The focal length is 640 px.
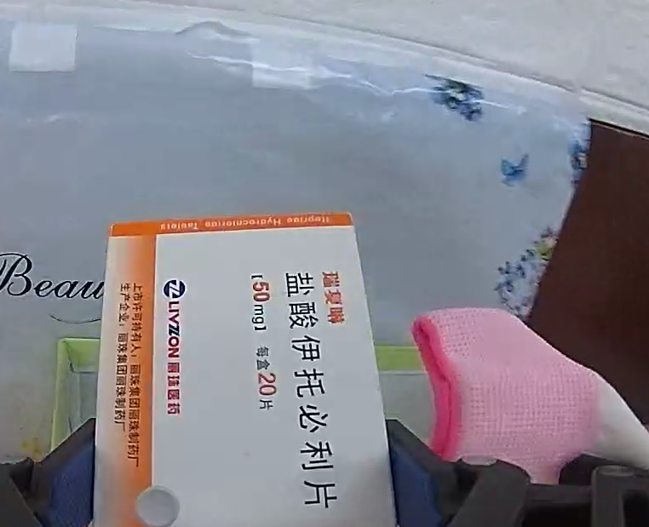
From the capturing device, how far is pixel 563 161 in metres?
0.344

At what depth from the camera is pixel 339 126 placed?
29.6 cm

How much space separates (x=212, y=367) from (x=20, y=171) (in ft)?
0.584

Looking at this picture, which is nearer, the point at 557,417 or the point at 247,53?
the point at 557,417

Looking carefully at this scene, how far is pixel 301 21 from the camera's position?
0.289 metres

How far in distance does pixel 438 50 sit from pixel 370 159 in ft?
0.234

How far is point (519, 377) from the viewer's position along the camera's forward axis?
186 mm

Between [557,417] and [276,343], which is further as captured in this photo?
[557,417]

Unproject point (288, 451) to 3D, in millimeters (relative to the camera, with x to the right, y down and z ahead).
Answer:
(-7, 39, 127)

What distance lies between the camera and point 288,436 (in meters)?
0.129

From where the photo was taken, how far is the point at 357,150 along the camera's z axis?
0.305 m

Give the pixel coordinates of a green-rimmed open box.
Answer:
[74,382]

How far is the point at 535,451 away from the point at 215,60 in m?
0.204

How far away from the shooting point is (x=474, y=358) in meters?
0.192

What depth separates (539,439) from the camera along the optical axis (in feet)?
0.587

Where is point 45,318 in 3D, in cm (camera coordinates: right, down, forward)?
(-14.2, 2.8, 30.0)

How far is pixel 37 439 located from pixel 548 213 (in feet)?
1.094

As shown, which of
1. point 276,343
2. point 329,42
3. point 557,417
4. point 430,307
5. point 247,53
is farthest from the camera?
point 430,307

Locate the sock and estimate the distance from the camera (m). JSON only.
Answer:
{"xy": [498, 392], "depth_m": 0.183}
